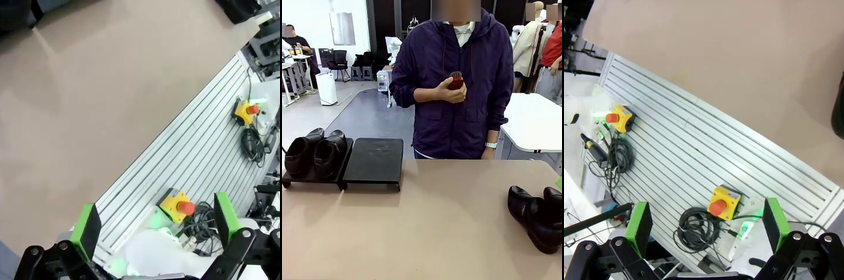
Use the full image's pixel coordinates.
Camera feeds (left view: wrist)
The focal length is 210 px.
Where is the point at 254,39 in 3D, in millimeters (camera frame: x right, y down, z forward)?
(1357, -1222, 2096)

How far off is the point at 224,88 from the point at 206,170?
351mm

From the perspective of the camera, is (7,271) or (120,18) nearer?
(120,18)

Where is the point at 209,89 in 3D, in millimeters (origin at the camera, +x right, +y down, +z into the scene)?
(264, -196, 762)

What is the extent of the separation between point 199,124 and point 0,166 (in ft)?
2.02

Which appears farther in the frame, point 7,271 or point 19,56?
point 7,271

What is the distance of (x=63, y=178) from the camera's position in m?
0.37

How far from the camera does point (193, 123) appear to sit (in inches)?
27.89

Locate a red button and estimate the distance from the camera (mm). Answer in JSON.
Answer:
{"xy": [187, 208], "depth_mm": 550}

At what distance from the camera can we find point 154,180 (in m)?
0.62

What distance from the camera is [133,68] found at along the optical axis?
452 millimetres

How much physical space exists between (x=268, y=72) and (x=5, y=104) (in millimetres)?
3011

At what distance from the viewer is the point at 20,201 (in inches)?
12.76

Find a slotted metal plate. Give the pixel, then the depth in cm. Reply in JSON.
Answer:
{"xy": [199, 146], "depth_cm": 71.4}

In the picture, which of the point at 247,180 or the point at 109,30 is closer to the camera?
the point at 109,30

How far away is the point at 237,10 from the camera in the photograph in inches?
24.03

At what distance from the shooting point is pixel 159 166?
0.63m

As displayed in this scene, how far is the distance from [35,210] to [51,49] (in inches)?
12.02

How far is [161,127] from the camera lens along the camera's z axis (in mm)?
479
